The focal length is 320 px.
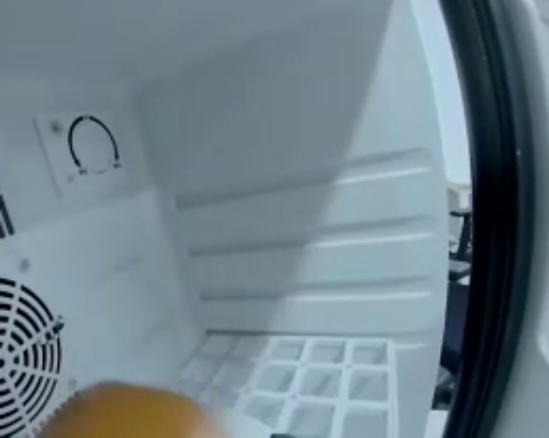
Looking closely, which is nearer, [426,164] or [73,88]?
[73,88]

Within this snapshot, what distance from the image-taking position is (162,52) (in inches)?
7.38

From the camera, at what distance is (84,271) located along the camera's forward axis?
167 mm

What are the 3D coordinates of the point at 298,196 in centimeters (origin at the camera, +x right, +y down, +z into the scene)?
(1.7, -1.5, 23.2)

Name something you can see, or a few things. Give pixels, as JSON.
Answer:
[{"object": "white wire shelf", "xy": [305, 375]}]

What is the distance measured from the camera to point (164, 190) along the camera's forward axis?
251mm

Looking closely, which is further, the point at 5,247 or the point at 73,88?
the point at 73,88

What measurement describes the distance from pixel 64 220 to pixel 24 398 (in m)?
0.105

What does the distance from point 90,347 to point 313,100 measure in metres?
0.209

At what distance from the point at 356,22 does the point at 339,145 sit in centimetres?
7.6

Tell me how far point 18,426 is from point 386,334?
25.1 centimetres

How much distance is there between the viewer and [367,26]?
0.196 metres

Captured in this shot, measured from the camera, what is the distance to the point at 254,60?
21.2cm

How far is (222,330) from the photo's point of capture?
0.274 m

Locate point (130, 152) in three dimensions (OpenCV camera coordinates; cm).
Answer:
(-10.6, -5.5, 23.1)

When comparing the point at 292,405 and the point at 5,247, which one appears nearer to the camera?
the point at 5,247

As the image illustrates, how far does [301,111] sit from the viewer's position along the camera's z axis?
216 mm

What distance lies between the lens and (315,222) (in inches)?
9.20
